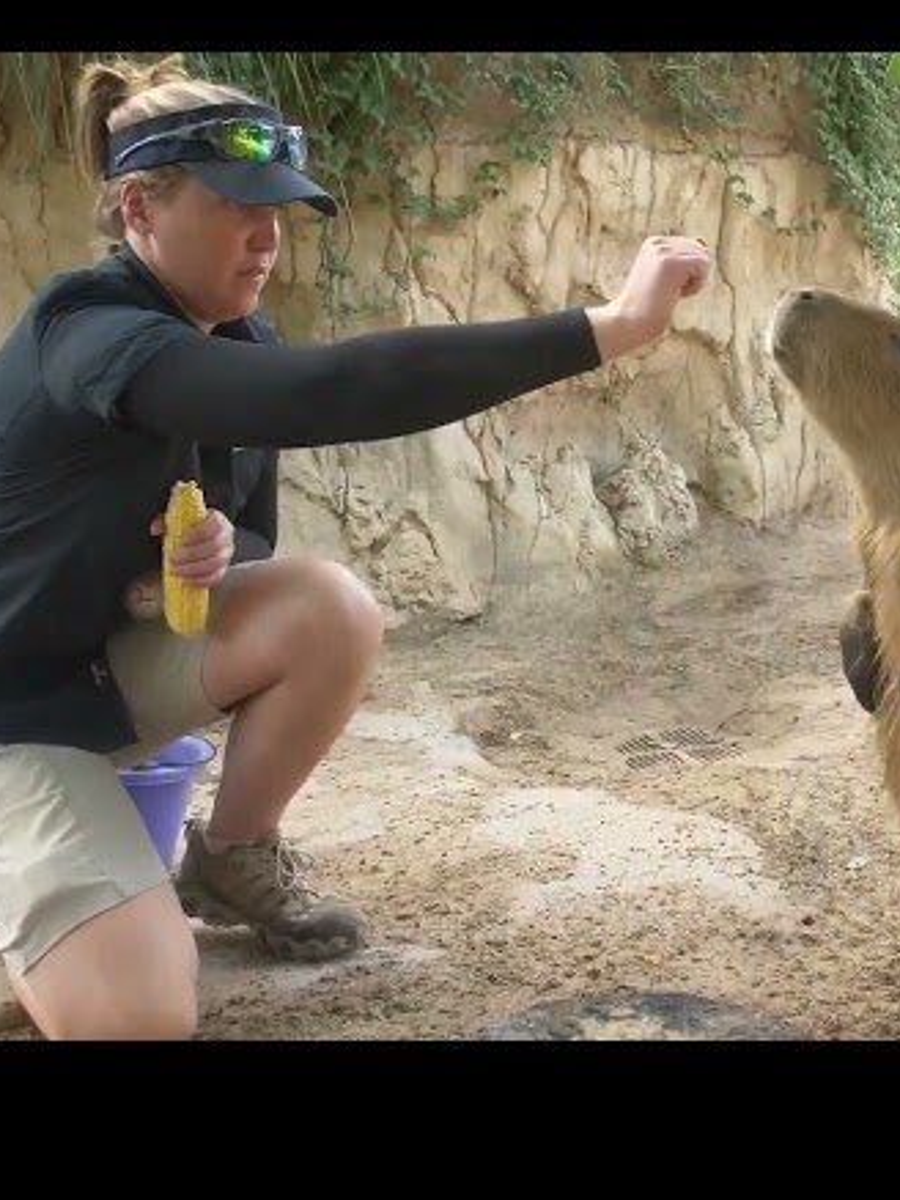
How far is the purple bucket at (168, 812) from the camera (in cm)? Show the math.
Edges: (124, 769), (175, 869)
True span ≈ 23.4 cm
Span in pixels = √((175 − 124)² + (869 − 769)²) = 112 px
Focal length ≈ 1530 px
Depth = focal length × true span / span in pixels = 1530 × 23.4 / 112 = 319.7 cm
